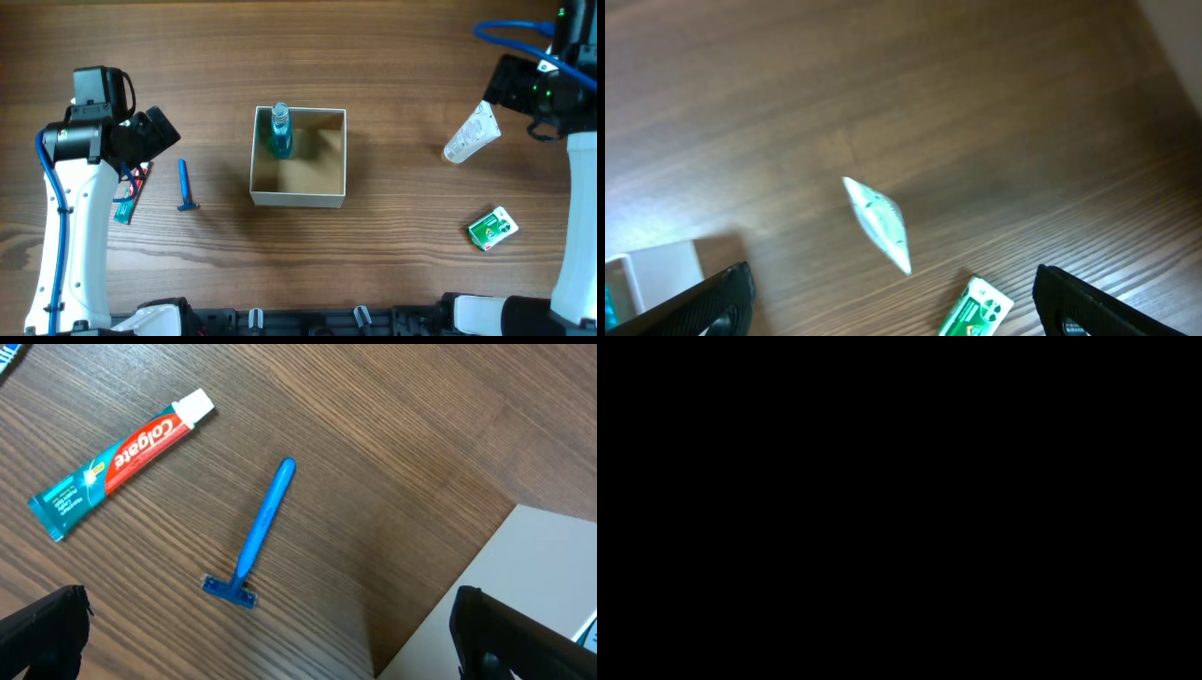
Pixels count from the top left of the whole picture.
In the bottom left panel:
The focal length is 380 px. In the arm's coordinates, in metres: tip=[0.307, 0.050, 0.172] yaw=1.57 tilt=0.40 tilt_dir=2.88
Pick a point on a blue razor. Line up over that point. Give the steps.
Blue razor: pixel (262, 529)
Where the gripper would land: (242, 499)
Gap right in the picture ≈ 0.013 m
Gap up in the picture ≈ -0.019 m
Picture right, in the arm's axes = (cos(yaw), sin(yaw)) = (cos(1.57), sin(1.57)) = (0.001, 1.000)
Picture up, in the arm's axes = (-sin(yaw), cos(yaw)) = (-1.000, 0.001)
Move = gap right · picture right + gap up · picture up = 0.013 · (0.001, 1.000) + (-0.019) · (-1.000, 0.001) = (0.019, 0.013) m
Goal = tip + move = (0.307, 0.050) + (0.019, 0.013) = (0.326, 0.063) m
Distance to move = √(0.019² + 0.013²) = 0.023 m
Already lined up (within 0.02 m)? 0.023 ≥ 0.02, so no
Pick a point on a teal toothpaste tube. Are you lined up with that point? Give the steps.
Teal toothpaste tube: pixel (121, 461)
Where the gripper would land: (242, 499)
Gap right in the picture ≈ -0.081 m
Gap up in the picture ≈ 0.028 m
Picture right, in the arm's axes = (cos(yaw), sin(yaw)) = (cos(1.57), sin(1.57)) = (0.001, 1.000)
Picture up, in the arm's axes = (-sin(yaw), cos(yaw)) = (-1.000, 0.001)
Move = gap right · picture right + gap up · picture up = -0.081 · (0.001, 1.000) + 0.028 · (-1.000, 0.001) = (-0.028, -0.081) m
Goal = tip + move = (0.307, 0.050) + (-0.028, -0.081) = (0.279, -0.031) m
Distance to move = √((-0.028)² + (-0.081)²) = 0.086 m
Lined up (within 0.02 m)? 0.086 ≥ 0.02, so no
